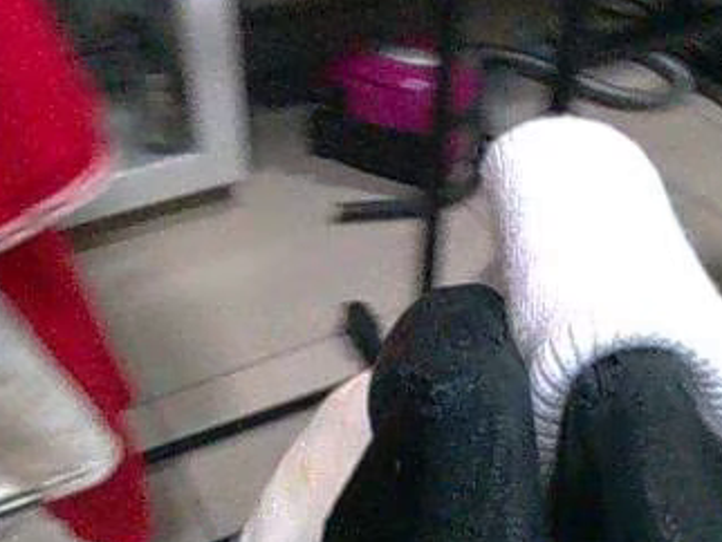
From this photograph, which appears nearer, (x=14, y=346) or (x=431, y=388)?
(x=431, y=388)

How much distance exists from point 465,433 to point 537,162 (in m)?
0.048

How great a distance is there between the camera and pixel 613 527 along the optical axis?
0.204ft

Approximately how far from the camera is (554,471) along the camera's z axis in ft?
0.246

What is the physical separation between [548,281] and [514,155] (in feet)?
0.105

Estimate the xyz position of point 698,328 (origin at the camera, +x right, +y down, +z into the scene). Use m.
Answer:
(0.028, 0.005, 0.075)

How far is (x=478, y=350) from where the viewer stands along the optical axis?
74 mm

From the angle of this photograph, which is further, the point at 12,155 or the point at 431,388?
the point at 12,155

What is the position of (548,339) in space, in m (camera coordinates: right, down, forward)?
(0.016, 0.006, 0.077)

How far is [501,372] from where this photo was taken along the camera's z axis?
0.072 meters

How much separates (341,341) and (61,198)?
2.450 ft

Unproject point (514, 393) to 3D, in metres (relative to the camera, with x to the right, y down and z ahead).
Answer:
(0.012, 0.010, 0.071)

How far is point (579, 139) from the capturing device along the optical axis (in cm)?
10.8

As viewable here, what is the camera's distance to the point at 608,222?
8.9cm

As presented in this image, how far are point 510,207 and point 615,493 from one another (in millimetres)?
46

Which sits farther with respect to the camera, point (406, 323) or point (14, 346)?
point (14, 346)

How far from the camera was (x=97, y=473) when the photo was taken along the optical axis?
0.575 meters

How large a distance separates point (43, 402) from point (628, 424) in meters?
0.503

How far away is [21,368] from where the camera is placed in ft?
1.666

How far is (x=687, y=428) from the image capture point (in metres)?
0.066

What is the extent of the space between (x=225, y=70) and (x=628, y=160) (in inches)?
45.43
